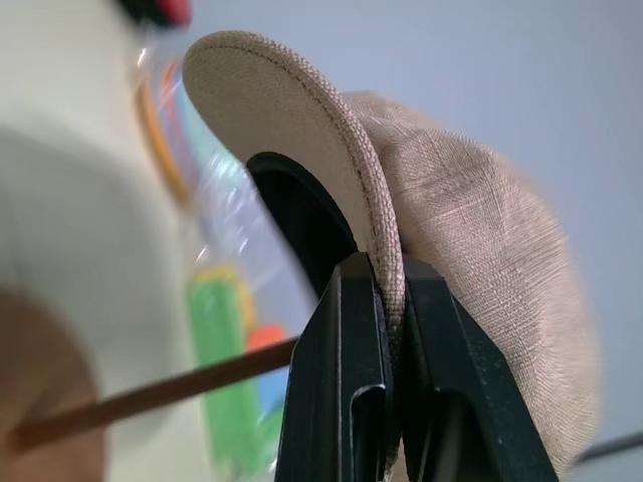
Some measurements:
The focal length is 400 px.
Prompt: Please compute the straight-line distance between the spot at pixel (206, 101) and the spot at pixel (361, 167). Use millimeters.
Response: 87

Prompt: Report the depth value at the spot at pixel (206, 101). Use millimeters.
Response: 143

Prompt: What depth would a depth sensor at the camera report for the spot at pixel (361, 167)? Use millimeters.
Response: 80

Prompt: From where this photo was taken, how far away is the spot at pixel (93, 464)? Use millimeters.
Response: 212

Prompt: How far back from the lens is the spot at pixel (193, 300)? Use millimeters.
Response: 424

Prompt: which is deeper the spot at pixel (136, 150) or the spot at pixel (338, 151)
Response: spot at pixel (136, 150)

